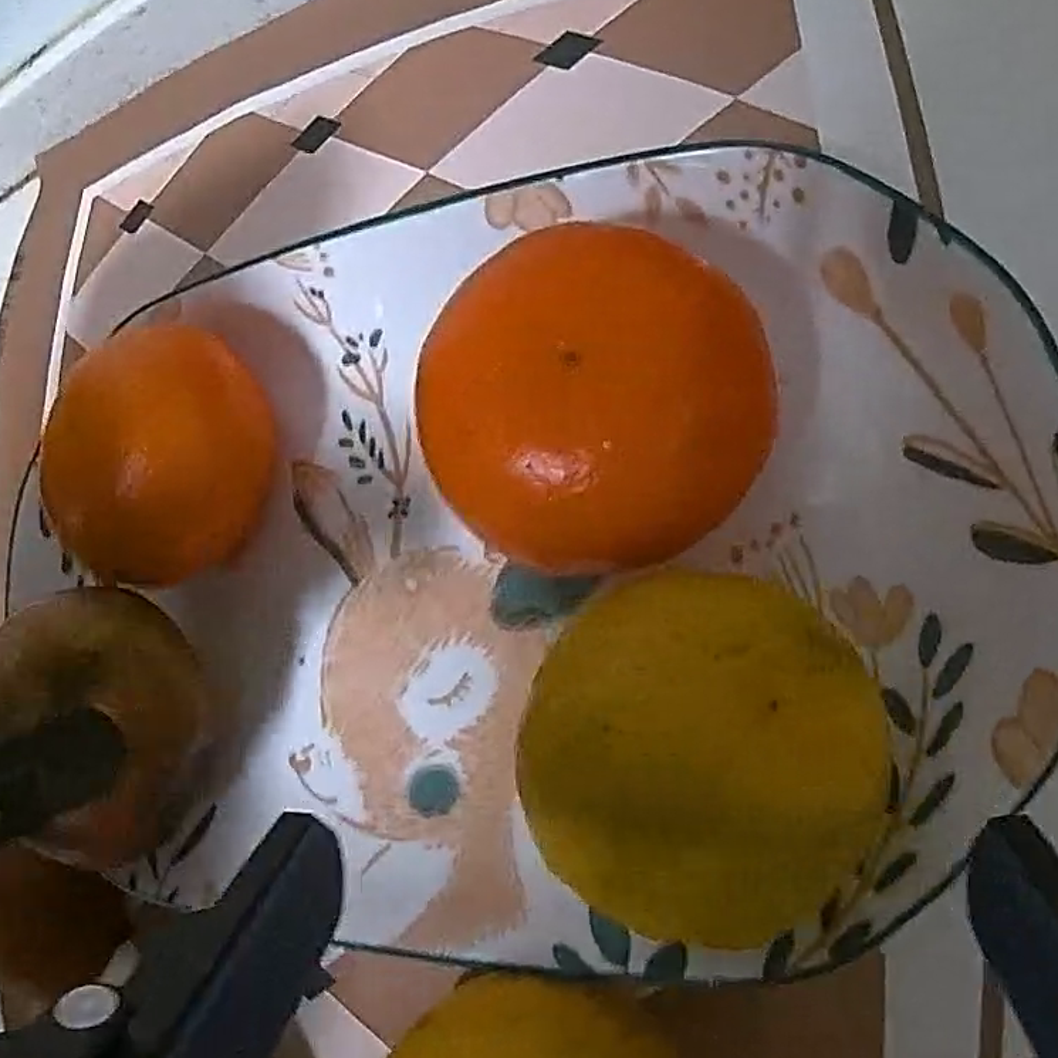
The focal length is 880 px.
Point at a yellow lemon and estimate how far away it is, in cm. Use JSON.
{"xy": [706, 757], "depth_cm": 11.4}
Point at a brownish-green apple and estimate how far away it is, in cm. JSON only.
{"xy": [90, 644], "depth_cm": 15.8}
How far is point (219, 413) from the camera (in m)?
0.173
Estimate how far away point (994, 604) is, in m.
0.145
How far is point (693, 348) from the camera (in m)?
0.130
